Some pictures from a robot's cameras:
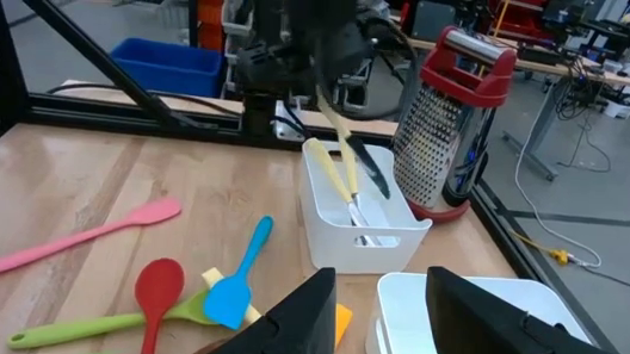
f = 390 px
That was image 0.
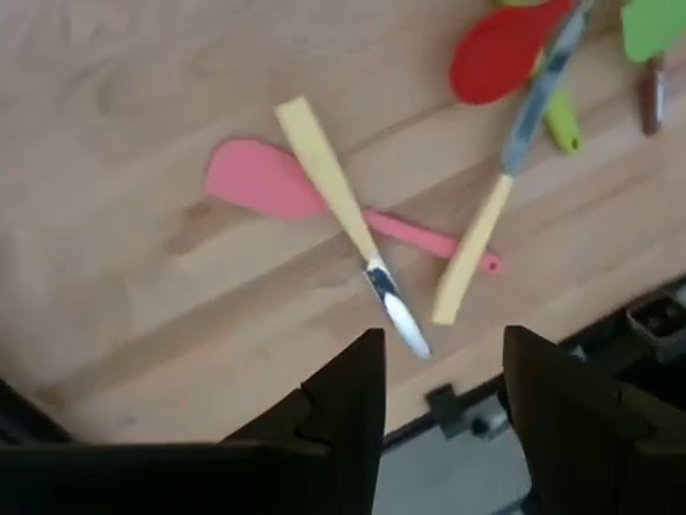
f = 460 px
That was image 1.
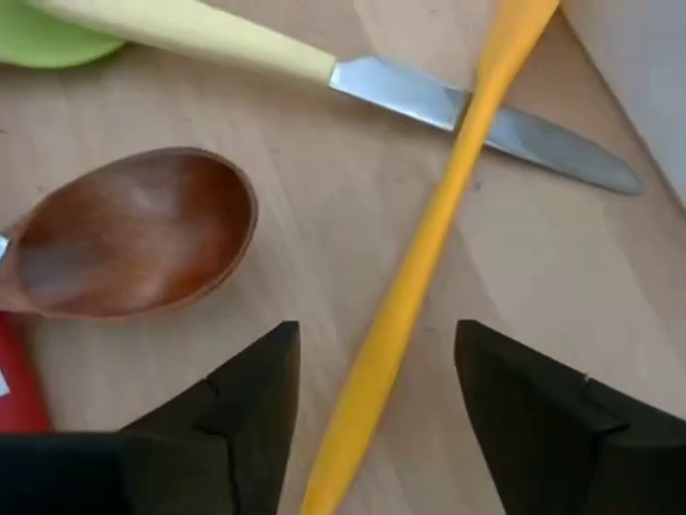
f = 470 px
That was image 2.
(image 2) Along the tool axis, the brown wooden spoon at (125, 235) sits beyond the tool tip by 17 mm.
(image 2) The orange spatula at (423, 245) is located 37 mm from the end effector's fingertips.
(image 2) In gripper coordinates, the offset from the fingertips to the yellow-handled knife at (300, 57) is 20 mm to the left, 65 mm up and 60 mm forward.
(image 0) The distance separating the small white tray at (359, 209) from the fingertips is 415 mm.
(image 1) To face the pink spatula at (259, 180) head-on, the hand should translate 89 mm to the left and 9 mm up.
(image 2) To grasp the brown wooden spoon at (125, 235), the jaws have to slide left.
